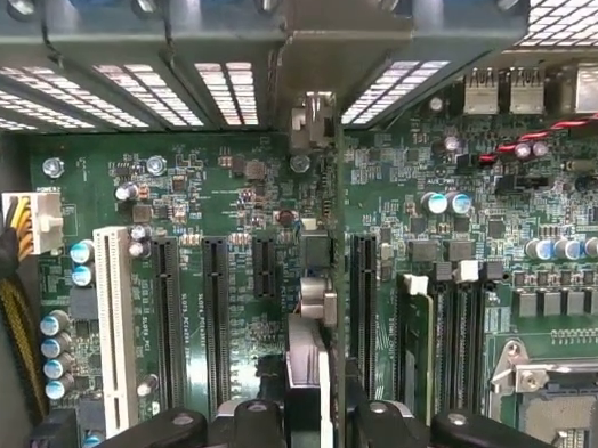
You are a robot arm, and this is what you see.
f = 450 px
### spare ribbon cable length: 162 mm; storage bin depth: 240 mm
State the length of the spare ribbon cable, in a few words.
162 mm

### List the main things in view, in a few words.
circuit board, expansion slots, capacitors, wires, black gripper

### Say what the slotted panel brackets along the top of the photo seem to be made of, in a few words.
bare metal

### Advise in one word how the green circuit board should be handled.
Gently

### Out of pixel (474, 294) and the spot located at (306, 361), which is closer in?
The spot located at (306, 361) is the nearer one.

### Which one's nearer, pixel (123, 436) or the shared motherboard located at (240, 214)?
I'd say pixel (123, 436).

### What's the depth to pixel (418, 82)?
Pixel (418, 82) sits about 0.113 m away.

